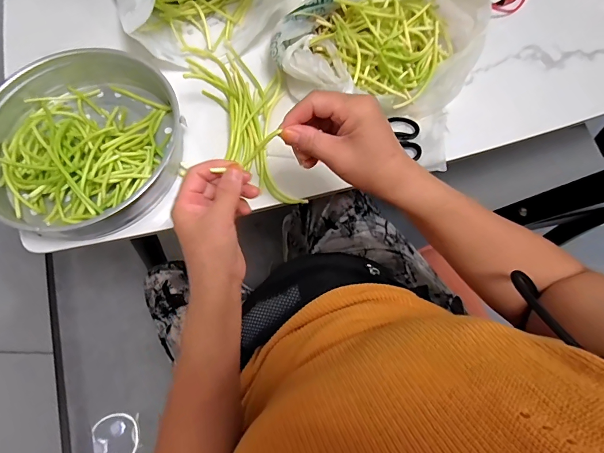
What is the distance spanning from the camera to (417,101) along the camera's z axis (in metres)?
0.505

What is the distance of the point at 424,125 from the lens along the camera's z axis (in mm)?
510

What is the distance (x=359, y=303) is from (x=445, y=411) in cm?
16.8

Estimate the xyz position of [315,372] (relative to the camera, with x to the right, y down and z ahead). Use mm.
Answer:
(9, 113, 295)

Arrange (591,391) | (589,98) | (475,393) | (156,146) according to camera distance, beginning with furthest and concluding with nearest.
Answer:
(589,98), (156,146), (475,393), (591,391)

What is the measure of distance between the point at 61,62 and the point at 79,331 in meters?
0.914

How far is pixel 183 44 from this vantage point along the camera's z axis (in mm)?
549

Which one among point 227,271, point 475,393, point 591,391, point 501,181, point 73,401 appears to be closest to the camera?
point 591,391

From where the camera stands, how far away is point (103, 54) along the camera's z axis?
0.462 meters

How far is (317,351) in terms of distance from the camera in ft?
1.170

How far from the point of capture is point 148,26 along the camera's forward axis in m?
0.529

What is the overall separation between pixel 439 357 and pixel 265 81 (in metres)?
0.436

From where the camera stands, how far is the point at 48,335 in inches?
38.91

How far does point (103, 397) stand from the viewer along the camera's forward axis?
3.507ft

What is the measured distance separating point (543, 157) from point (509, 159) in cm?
6.0

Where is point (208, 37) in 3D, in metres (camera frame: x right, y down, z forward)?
(-0.148, -0.298, 0.547)

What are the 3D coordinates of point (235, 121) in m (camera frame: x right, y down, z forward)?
(-0.093, -0.145, 0.487)

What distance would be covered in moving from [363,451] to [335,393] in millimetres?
44

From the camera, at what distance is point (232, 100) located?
1.617 feet

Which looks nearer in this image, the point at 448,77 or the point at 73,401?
the point at 448,77

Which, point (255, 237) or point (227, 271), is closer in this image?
point (227, 271)

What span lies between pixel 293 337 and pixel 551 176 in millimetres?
713
